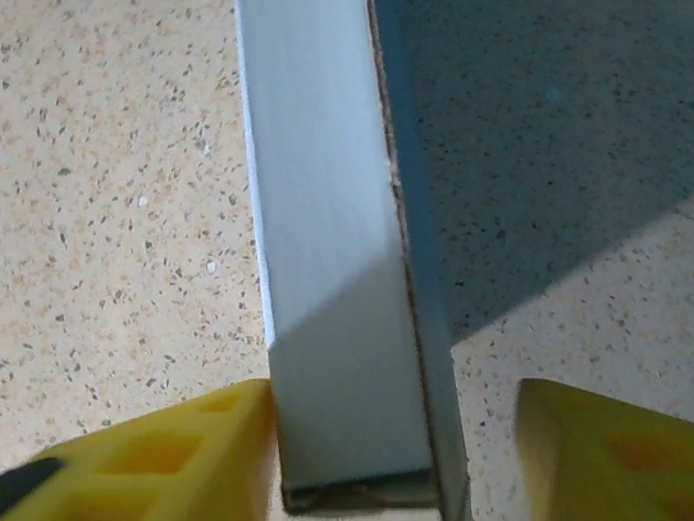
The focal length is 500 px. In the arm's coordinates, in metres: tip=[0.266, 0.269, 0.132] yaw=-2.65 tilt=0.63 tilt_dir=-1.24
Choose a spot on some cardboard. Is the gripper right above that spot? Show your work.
Cardboard: at (369, 425)
Going straight down, the gripper lands at: (397, 405)
Error right in the image: about -0.005 m
Error up in the image: about 0.001 m
Image right, in the arm's axes = (cos(yaw), sin(yaw)) = (cos(-2.65), sin(-2.65)) = (-0.882, -0.472)
Image up, in the arm's axes = (-sin(yaw), cos(yaw)) = (0.472, -0.882)
Move = error right * image right + error up * image up = -0.005 * (-0.882, -0.472) + 0.001 * (0.472, -0.882) = (0.005, 0.001) m
Goal = tip + move = (0.266, 0.269) + (0.005, 0.001) = (0.271, 0.270) m
Distance to move = sqrt(0.005^2 + 0.001^2) = 0.005 m
Lined up (within 0.02 m)? 0.005 < 0.02, so yes
